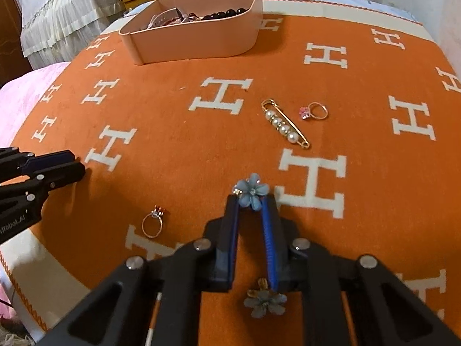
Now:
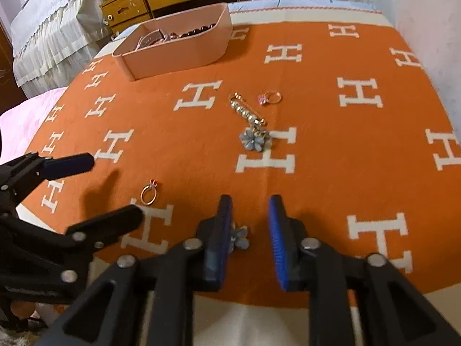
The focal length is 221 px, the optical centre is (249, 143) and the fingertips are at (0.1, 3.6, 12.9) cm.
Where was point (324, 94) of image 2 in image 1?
[376, 116]
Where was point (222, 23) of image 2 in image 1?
[254, 8]
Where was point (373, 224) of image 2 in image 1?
[418, 282]
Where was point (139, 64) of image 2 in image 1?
[150, 46]
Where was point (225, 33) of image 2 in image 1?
[254, 21]
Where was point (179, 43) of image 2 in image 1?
[200, 26]
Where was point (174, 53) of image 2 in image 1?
[194, 37]
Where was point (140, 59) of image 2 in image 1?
[151, 40]
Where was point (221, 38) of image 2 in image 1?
[250, 26]
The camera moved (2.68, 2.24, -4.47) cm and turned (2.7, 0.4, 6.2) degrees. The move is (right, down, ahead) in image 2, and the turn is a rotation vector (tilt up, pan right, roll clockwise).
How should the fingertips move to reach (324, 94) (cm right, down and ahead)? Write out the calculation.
Same point in image 1: (376, 116)
Lens distortion: too large to triangulate
Depth ≈ 20.8 cm
Right of the camera ≈ 7.4 cm
Down from the camera ≈ -4.9 cm
From the fingertips = (right, down, depth) − fingertips = (7.4, -4.9, 20.8) − (0.1, 3.6, 12.9) = (7.3, -8.5, 7.9) cm
Between the fingers? no
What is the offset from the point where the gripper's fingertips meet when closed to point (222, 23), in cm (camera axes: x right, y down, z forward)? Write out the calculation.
Same point in image 1: (254, 8)
Lens distortion: too large to triangulate
Depth ≈ 27.1 cm
Right of the camera ≈ -3.8 cm
Down from the camera ≈ -16.6 cm
From the fingertips = (right, down, depth) − fingertips = (-3.8, -16.6, 27.1) − (0.1, 3.6, 12.9) = (-3.9, -20.2, 14.2) cm
Between the fingers? no
